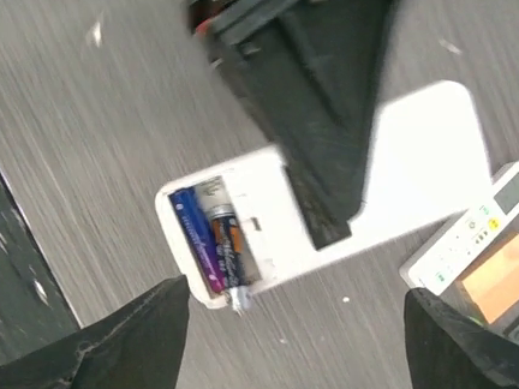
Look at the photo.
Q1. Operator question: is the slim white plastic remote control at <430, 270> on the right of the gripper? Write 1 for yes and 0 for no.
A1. 1

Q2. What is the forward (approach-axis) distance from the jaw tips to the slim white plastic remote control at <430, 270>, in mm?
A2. Approximately 171 millimetres

